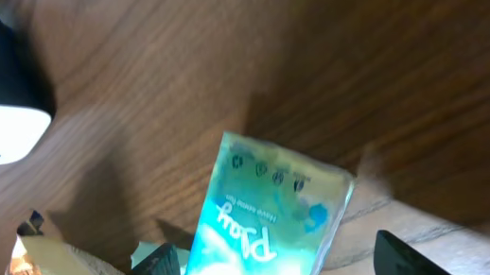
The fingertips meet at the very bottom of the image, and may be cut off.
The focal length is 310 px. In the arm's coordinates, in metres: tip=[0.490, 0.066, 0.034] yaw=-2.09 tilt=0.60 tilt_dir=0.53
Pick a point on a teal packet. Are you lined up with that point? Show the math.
Teal packet: pixel (261, 238)
Spot straight below the gripper: (280, 252)
Error right in the picture: about -0.008 m
Error up in the picture: about 0.004 m
Picture right, in the arm's axes = (cos(yaw), sin(yaw)) = (cos(-2.09), sin(-2.09)) = (-0.496, -0.868)
Picture up, in the arm's axes = (-sin(yaw), cos(yaw)) = (0.868, -0.496)
Move = error right * picture right + error up * picture up = -0.008 * (-0.496, -0.868) + 0.004 * (0.868, -0.496) = (0.007, 0.005) m
New position = tip + move = (0.490, 0.066) + (0.007, 0.005) = (0.497, 0.071) m
Length of the move = sqrt(0.007^2 + 0.005^2) = 0.009 m
Lined up (within 0.02 m)? 0.009 < 0.02, so yes
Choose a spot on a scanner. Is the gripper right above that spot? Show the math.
Scanner: pixel (0, 125)
Spot straight below the gripper: (280, 252)
Error right in the picture: about -0.215 m
Error up in the picture: about 0.035 m
Picture right, in the arm's axes = (cos(yaw), sin(yaw)) = (cos(-2.09), sin(-2.09)) = (-0.496, -0.868)
Picture up, in the arm's axes = (-sin(yaw), cos(yaw)) = (0.868, -0.496)
Move = error right * picture right + error up * picture up = -0.215 * (-0.496, -0.868) + 0.035 * (0.868, -0.496) = (0.137, 0.169) m
New position = tip + move = (0.490, 0.066) + (0.137, 0.169) = (0.627, 0.235) m
Length of the move = sqrt(0.137^2 + 0.169^2) = 0.218 m
Lined up (within 0.02 m)? 0.218 >= 0.02, so no
